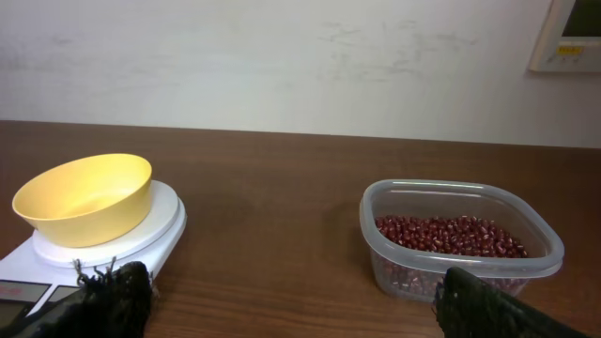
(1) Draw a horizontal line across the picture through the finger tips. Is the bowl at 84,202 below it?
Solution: No
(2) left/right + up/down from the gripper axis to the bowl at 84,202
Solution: Left: 24.3 cm and down: 10.6 cm
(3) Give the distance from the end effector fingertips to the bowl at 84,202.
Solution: Roughly 34.6 cm
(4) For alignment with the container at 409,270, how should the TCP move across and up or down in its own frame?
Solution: Right: 9.3 cm and down: 11.2 cm
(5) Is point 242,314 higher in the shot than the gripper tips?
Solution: No
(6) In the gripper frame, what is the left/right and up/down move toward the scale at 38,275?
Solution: Left: 24.0 cm and down: 13.5 cm
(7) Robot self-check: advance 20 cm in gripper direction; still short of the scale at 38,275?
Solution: No
